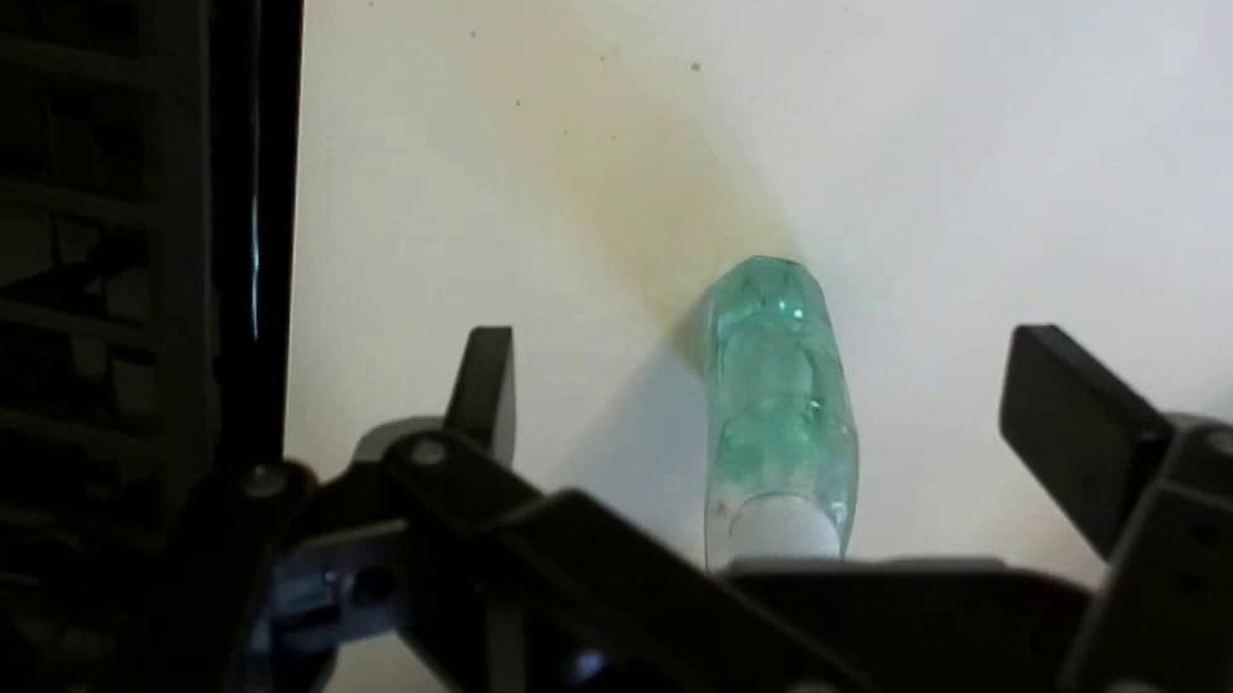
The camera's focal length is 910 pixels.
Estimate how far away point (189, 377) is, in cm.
35.3
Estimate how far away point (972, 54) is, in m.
0.29
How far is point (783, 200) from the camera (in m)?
0.32
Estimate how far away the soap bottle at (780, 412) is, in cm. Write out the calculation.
True span ~ 4.3 cm
Endpoints: (706, 415), (853, 410)
Span in the image = sqrt((853 - 706)**2 + (415 - 410)**2) = 147 px
Depth = focal length * true span / span in the image = 910 * 4.3 / 147 = 26.6 cm
